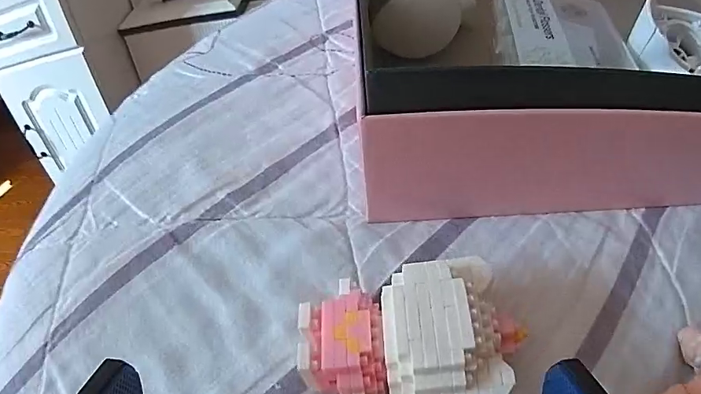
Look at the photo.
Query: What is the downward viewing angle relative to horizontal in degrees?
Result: 46
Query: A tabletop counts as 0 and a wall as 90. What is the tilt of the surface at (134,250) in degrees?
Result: 0
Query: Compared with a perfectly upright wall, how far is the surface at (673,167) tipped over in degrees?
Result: 1
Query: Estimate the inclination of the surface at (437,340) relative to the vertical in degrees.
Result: 83
